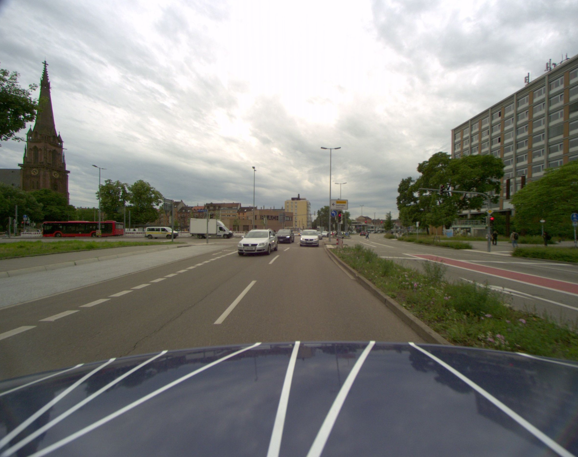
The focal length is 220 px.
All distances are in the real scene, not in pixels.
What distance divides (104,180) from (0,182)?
2699cm

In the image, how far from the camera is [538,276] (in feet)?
28.0

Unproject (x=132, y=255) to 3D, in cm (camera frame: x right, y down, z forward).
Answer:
(-844, 149, 1239)

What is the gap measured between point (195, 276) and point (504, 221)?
58115 millimetres

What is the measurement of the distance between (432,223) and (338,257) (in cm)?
2297

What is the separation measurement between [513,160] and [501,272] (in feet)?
232

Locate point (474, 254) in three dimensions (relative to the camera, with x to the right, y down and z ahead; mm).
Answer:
(15130, 2110, 17321)

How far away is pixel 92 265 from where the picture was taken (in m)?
10.1

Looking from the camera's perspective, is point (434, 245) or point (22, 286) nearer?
point (22, 286)

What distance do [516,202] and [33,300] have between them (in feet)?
101

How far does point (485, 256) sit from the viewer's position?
51.6ft

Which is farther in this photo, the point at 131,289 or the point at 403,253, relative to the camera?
the point at 403,253

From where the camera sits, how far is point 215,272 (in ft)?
28.4

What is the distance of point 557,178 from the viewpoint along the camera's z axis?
18.3 metres

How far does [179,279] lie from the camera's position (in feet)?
25.6

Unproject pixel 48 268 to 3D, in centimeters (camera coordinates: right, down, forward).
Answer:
(-888, 149, 858)

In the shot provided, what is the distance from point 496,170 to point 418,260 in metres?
46.4

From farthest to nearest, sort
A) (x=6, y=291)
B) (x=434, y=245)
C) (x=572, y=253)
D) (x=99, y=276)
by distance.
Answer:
1. (x=434, y=245)
2. (x=572, y=253)
3. (x=99, y=276)
4. (x=6, y=291)

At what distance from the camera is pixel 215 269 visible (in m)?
9.31

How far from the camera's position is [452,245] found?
23.5 meters

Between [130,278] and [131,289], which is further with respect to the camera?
[130,278]

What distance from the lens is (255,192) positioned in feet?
132

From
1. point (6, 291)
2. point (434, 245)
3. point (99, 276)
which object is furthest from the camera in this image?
point (434, 245)
